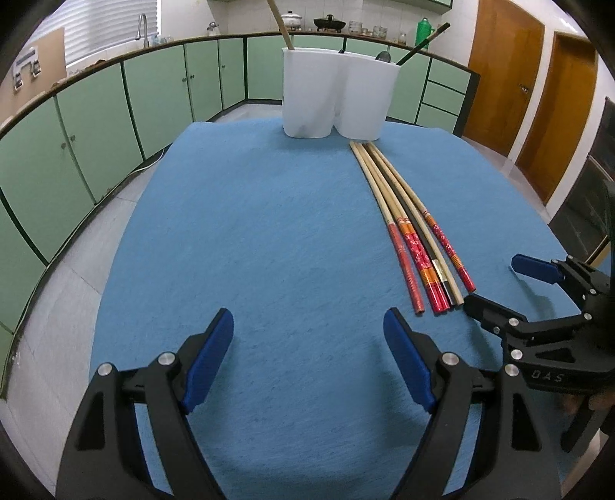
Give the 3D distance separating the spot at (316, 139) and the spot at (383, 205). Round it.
6 in.

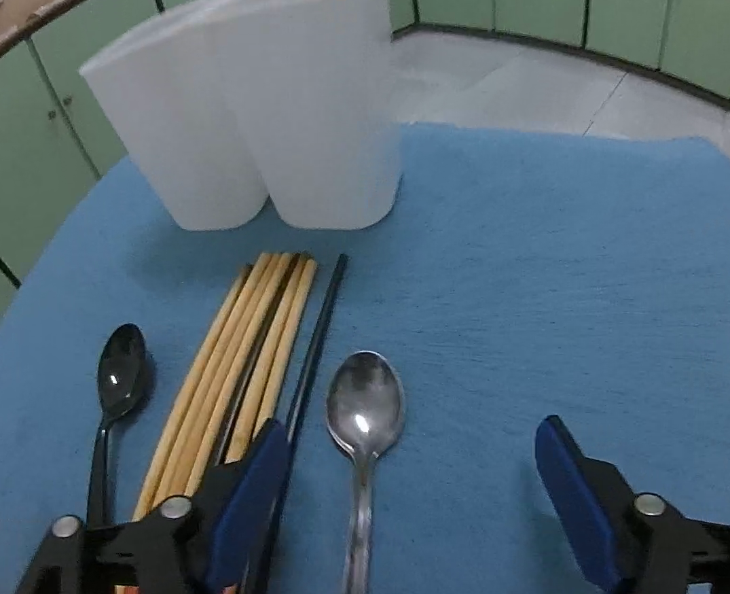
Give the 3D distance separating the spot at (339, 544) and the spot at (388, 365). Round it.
3 in.

